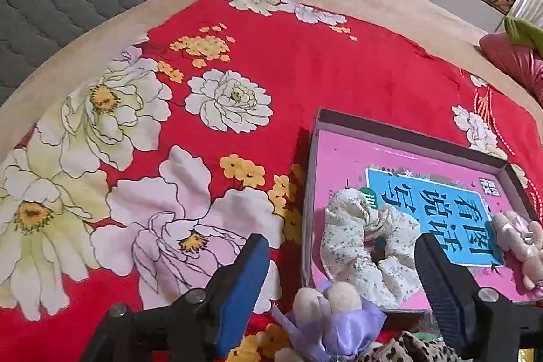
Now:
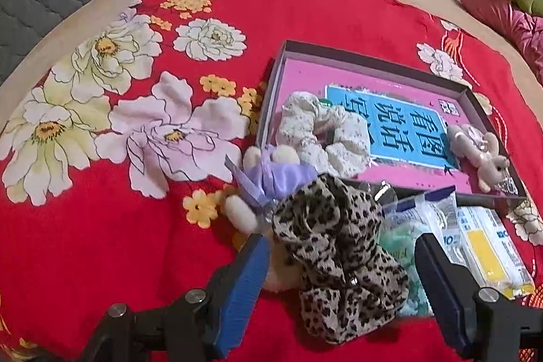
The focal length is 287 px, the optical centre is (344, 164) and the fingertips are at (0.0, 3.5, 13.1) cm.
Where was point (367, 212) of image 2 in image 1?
out of view
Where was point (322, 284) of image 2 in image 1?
out of view
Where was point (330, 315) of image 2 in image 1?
out of view
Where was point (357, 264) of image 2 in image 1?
out of view
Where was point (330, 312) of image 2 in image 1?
out of view
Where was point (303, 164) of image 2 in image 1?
[366, 307]
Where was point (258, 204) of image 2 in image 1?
[317, 360]
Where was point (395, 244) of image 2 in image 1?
out of view
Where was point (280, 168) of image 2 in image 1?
[343, 319]
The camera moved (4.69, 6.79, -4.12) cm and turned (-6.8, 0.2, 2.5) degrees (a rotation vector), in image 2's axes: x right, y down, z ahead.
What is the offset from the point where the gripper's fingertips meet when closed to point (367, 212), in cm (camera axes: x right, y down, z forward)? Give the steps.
In image 1: out of view, so can't triangulate
Estimated depth ~ 18.1 cm
Right of the camera = (x - centre x) * depth / focal length = (367 - 344) * 18.1 / 287 = 1.5 cm
Down from the camera = (y - centre y) * depth / focal length = (212 - 164) * 18.1 / 287 = 3.0 cm
Offset = (right, down, depth) - fingertips = (1.5, 3.0, 18.1) - (0.0, 3.5, 13.1) = (1.5, -0.5, 5.0) cm
Is that point where the fingertips would close? no
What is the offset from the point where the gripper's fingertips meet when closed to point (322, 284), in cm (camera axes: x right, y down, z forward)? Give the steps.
In image 1: out of view, so can't triangulate
Estimated depth ~ 17.9 cm
Right of the camera ~ -1.4 cm
Down from the camera ~ 8.0 cm
Offset = (right, down, depth) - fingertips = (-1.4, 8.0, 17.9) - (0.0, 3.5, 13.1) = (-1.4, 4.5, 4.8) cm
Is that point where the fingertips would close? no
